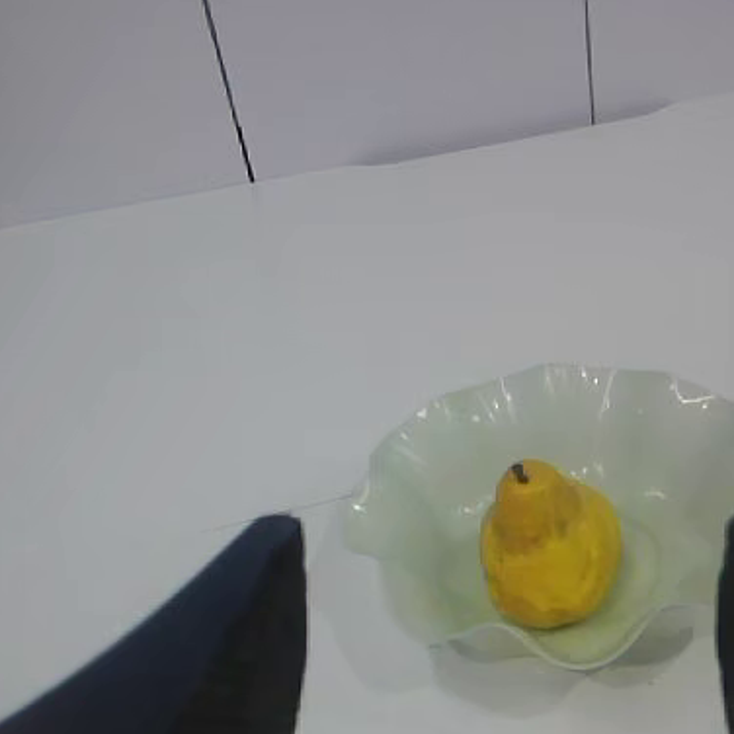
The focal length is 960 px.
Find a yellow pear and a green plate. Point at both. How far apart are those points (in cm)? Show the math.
Yellow pear: pixel (551, 547), depth ≈ 43.4 cm
Green plate: pixel (709, 457), depth ≈ 51.2 cm
Difference in the image plane ≈ 9.4 cm
Depth difference = 51.2 − 43.4 = 7.8 cm
Distance = √(difference in the image plane² + depth difference²) = √(9.4² + 7.8²) = 12.2 cm
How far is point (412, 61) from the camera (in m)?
1.061
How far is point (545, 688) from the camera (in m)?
0.437
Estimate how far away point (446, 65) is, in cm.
107.1
